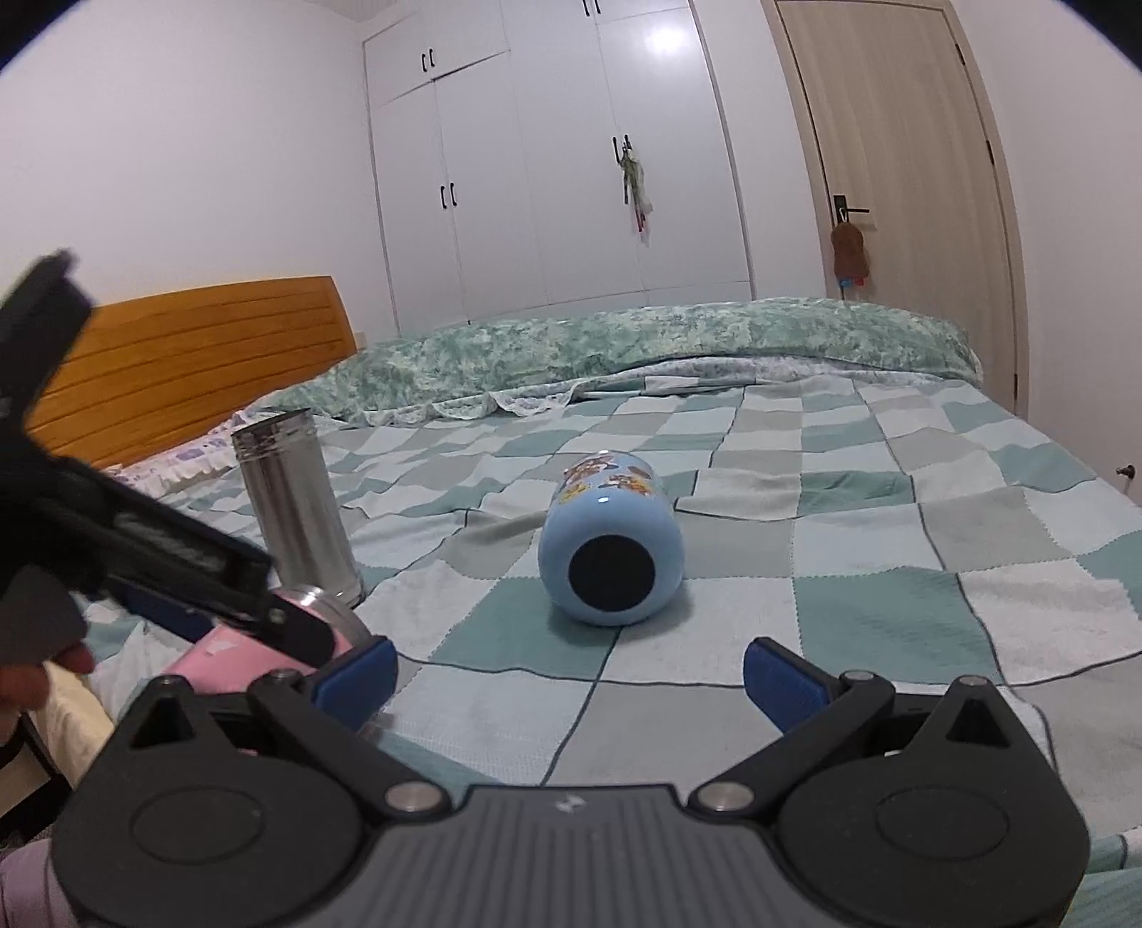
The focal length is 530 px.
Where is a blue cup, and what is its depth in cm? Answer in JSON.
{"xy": [612, 555], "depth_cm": 27.3}
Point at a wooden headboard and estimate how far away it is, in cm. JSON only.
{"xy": [156, 368], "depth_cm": 122.0}
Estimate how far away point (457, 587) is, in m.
0.37
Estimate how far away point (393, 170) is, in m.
2.16
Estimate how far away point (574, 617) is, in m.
0.30
